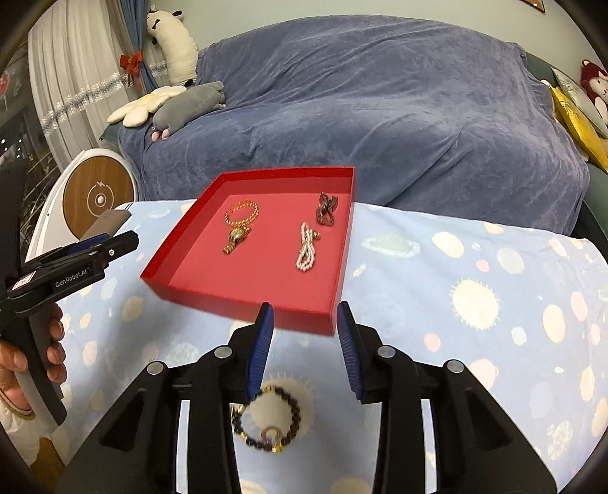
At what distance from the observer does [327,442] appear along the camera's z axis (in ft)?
0.470

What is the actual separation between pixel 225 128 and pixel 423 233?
2.721ft

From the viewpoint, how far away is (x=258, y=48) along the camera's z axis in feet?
3.215

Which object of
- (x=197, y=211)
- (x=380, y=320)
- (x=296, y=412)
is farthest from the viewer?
(x=197, y=211)

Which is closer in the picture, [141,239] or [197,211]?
[197,211]

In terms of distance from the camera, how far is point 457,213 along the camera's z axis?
25.25 inches

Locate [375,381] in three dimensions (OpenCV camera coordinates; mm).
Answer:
(24, 45, 67)

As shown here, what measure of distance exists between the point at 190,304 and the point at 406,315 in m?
0.239

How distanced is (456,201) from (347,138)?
0.405m

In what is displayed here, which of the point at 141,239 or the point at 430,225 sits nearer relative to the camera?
the point at 430,225

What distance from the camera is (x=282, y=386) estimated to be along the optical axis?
18.5cm

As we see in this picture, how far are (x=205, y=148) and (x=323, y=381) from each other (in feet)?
3.034

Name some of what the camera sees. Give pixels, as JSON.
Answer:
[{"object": "dark bead bracelet", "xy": [272, 418]}, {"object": "tray", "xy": [243, 300]}]

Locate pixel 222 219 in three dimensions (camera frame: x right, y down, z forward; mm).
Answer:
(-137, -46, 374)

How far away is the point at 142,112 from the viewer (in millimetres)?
883

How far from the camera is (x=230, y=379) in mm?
67

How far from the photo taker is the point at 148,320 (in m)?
0.250

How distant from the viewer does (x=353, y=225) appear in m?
0.313
